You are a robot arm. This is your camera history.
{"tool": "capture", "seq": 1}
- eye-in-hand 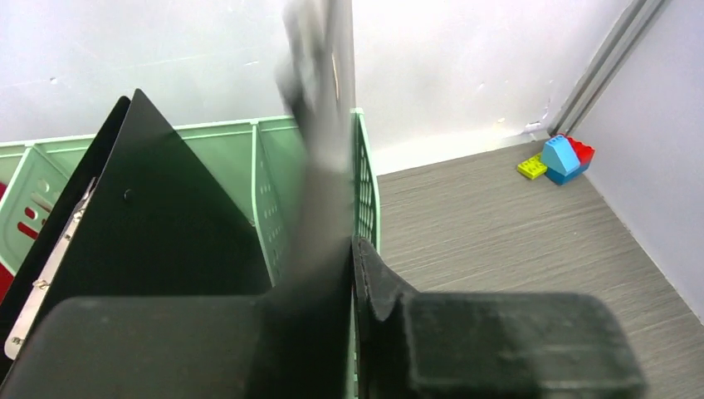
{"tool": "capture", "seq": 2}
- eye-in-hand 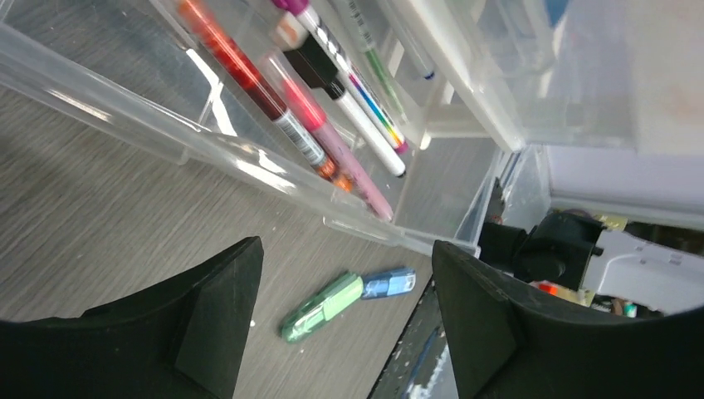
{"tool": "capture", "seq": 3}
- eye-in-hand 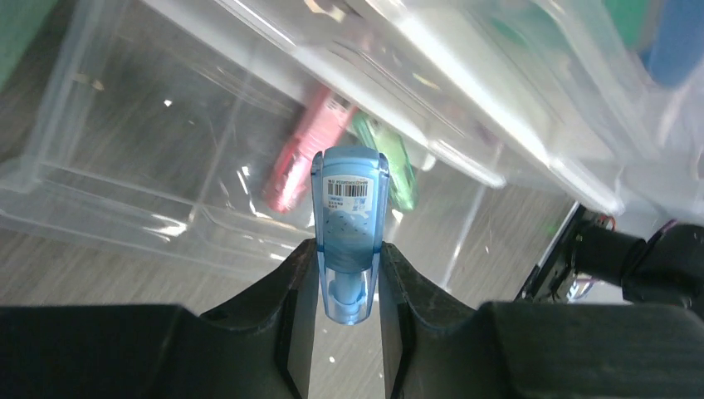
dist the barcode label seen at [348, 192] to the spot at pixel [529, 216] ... 32.7 cm
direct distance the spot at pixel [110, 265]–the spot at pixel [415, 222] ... 21.2 cm
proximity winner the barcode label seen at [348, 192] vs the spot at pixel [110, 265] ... The barcode label seen at [348, 192]
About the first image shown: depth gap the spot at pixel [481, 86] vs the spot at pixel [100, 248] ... 34.9 cm
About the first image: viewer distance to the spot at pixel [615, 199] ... 55.9 cm
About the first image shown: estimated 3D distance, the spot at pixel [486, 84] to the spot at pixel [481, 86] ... 0.7 cm
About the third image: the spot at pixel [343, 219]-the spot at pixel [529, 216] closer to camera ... The spot at pixel [343, 219]
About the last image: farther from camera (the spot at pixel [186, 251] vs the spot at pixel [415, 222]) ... The spot at pixel [415, 222]
